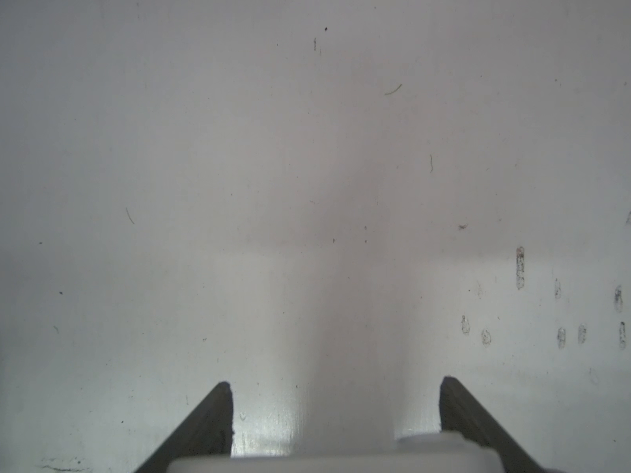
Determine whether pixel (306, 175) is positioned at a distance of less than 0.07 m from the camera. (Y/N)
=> N
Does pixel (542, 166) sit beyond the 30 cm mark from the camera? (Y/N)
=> N
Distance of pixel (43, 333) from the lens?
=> Its depth is about 17.8 cm.
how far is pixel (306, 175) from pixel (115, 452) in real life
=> Somewhere around 20.7 cm.
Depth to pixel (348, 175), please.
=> Depth: 15.6 cm.
